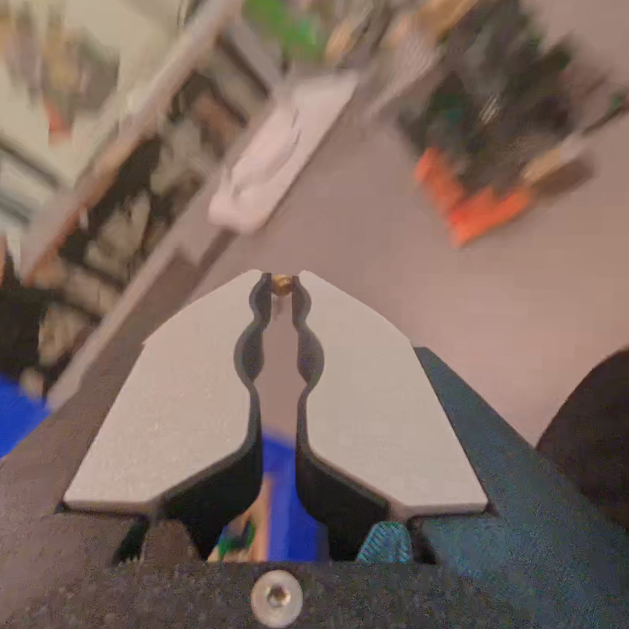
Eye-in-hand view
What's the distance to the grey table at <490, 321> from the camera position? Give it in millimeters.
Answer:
262 mm
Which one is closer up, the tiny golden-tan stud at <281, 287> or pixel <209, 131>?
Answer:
The tiny golden-tan stud at <281, 287>
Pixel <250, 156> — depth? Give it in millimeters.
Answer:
592 mm
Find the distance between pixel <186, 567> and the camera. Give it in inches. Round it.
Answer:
2 in
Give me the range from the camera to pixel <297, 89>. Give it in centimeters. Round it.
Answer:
60 cm
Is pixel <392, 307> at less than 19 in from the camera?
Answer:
Yes
